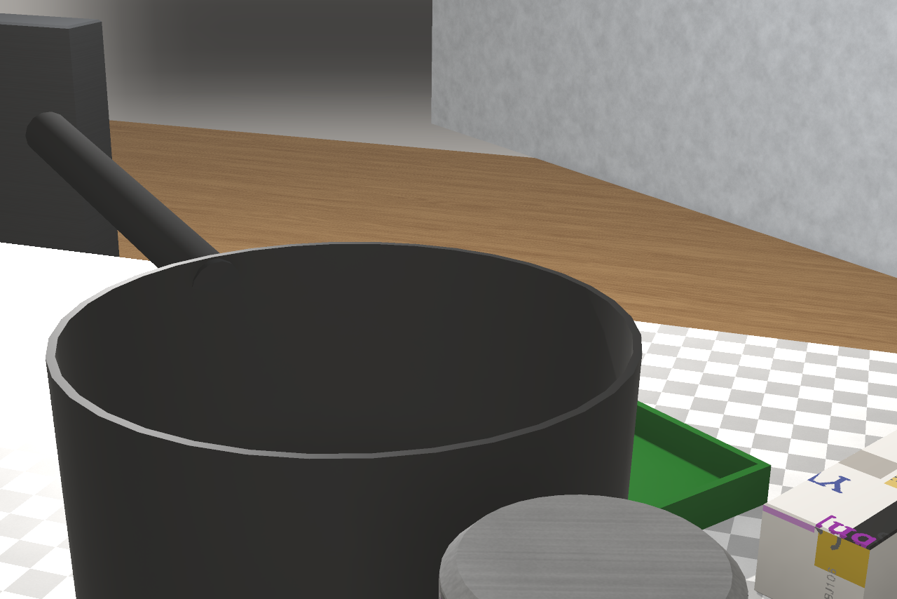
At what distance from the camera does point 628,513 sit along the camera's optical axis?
332mm

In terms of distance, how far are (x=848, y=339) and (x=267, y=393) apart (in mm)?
3058

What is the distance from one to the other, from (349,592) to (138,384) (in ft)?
0.55

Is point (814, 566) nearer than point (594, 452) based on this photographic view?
No

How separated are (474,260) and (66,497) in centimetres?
19.0

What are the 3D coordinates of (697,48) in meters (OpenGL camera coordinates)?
(0.853, 0.858, -4.401)

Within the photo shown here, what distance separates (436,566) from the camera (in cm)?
36.5

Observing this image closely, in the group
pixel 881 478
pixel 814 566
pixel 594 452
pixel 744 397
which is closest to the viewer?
pixel 594 452

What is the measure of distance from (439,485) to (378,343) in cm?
19.5

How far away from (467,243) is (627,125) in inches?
38.65

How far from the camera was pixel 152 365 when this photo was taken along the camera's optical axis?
50.2cm

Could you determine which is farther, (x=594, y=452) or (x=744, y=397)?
(x=744, y=397)

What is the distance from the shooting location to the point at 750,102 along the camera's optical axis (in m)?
4.24

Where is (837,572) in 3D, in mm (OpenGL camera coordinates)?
(142, -99, -468)

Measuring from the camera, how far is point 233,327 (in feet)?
1.73

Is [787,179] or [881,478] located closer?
[881,478]

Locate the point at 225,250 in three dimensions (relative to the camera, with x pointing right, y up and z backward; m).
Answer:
(-0.702, 0.155, -4.042)

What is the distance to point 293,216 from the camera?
441.3 cm

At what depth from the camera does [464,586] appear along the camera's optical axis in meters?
0.30

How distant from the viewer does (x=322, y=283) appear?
0.54 m

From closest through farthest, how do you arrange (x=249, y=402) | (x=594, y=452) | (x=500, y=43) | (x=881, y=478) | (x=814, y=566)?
1. (x=594, y=452)
2. (x=814, y=566)
3. (x=881, y=478)
4. (x=249, y=402)
5. (x=500, y=43)

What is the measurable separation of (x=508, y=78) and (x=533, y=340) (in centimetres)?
491.7

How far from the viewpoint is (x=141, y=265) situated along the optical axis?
86.8cm
